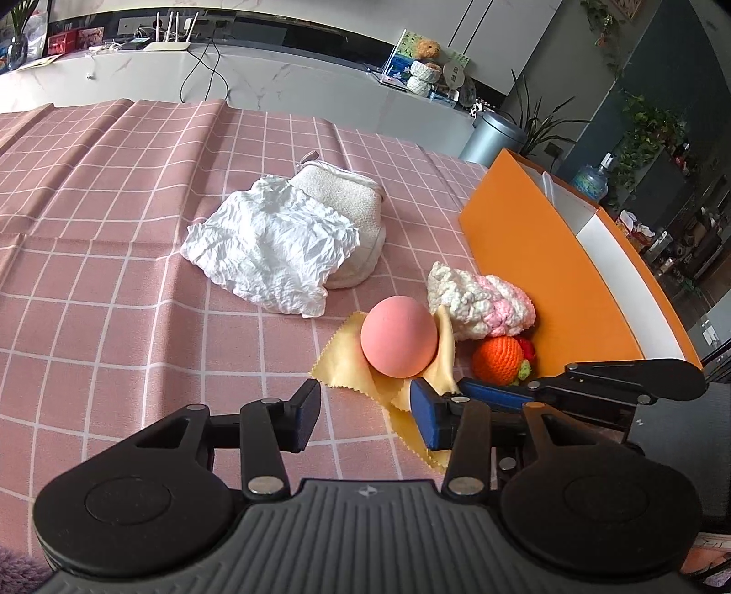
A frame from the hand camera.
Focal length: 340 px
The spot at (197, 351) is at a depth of 0.202 metres.
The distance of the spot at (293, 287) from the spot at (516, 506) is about 0.205 metres.
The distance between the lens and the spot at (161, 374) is 0.176 metres.
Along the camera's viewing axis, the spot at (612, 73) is 1.478 metres out.
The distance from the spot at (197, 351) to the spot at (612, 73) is 2.756 metres.
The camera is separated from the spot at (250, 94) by 1.203 metres.
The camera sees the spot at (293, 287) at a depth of 0.232 metres.
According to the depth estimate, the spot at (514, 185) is 0.331 metres from the camera.
